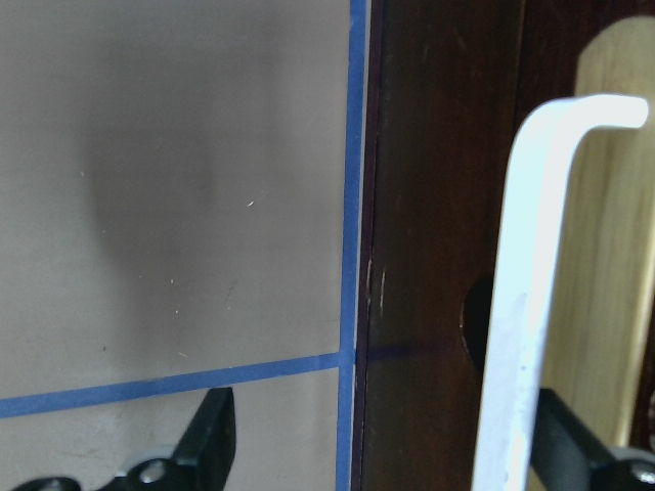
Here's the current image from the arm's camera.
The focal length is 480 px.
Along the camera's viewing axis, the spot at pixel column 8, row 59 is 212 mm out.
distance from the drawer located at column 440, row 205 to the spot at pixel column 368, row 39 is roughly 104 mm
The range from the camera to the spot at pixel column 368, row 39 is 267 mm.
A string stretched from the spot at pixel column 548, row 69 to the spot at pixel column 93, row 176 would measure 209 mm.
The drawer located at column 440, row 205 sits 241 mm from the camera.
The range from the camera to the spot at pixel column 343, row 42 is 263 mm.
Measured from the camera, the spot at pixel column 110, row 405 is 258 mm away.
